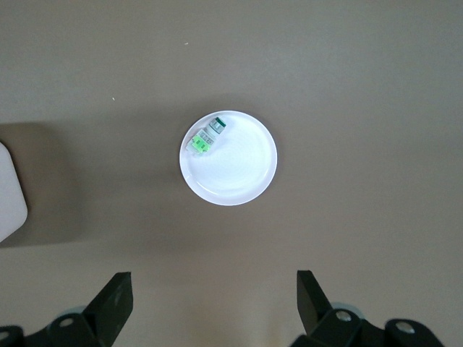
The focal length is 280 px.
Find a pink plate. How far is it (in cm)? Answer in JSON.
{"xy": [238, 174], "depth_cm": 55.5}
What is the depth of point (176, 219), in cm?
58.3
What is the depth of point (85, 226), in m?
0.587
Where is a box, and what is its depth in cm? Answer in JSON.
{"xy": [9, 191], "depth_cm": 51.3}
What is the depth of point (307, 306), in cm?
12.7
